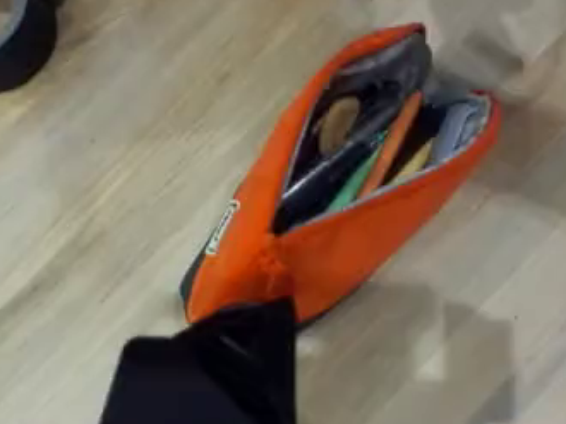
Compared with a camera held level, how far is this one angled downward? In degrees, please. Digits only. 78
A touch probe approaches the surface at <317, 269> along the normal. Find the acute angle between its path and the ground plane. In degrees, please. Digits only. 36
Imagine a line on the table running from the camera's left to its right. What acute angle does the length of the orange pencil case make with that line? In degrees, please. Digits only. 51
